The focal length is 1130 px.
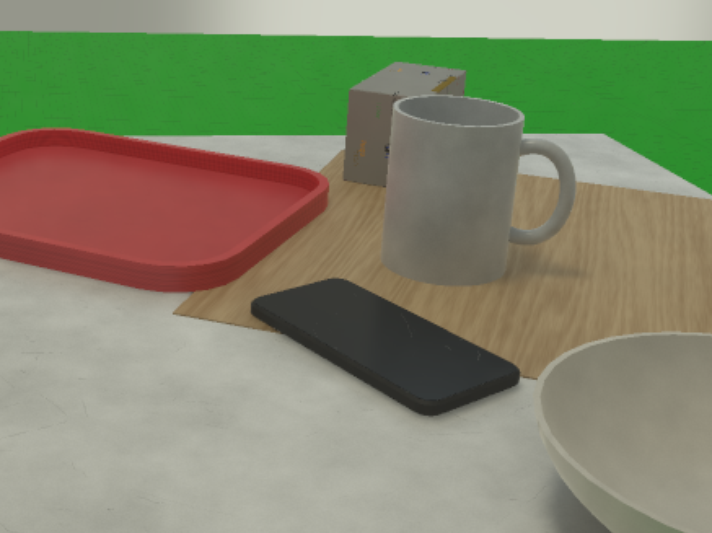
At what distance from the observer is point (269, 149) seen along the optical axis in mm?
968

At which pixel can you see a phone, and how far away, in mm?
(386,346), 598 mm

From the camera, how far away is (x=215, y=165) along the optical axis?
88.0 centimetres

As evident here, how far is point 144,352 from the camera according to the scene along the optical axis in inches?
23.21

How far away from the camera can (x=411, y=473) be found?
0.502 metres

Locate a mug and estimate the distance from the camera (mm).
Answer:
[460, 189], 682 mm

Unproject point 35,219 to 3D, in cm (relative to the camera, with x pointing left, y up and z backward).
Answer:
(21.6, 3.2, -75.3)

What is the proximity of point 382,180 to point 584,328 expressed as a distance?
10.59 inches

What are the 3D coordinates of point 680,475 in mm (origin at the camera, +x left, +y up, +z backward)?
(-142, -91, -511)

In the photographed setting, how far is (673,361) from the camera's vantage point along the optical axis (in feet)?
1.799

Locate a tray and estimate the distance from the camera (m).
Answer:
(103, 207), 0.784 m

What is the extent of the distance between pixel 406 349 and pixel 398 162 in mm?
147

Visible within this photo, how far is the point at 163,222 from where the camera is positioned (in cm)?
76.5

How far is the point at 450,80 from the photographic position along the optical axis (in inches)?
36.12

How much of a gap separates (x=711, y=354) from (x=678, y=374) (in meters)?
0.019

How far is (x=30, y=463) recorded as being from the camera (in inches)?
19.02
